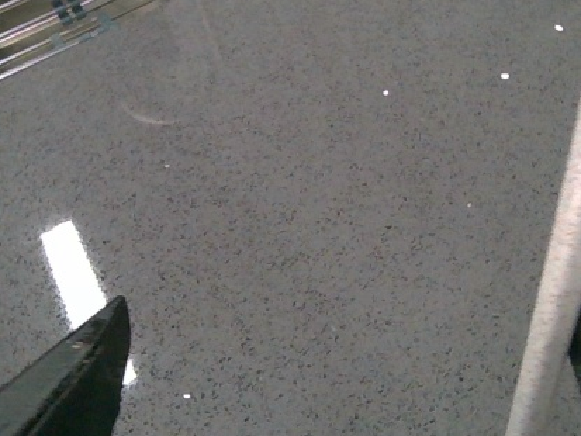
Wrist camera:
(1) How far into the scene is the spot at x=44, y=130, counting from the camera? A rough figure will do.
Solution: 0.50 metres
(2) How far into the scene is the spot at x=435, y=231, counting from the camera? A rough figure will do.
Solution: 0.34 metres
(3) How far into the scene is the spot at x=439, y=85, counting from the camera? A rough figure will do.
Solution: 0.44 metres
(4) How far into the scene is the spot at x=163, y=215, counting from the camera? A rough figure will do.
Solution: 0.40 metres
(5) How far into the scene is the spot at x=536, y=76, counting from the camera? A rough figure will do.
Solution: 0.42 metres
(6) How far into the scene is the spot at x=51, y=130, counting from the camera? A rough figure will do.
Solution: 0.50 metres
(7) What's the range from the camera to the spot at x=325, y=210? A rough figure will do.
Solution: 0.37 metres
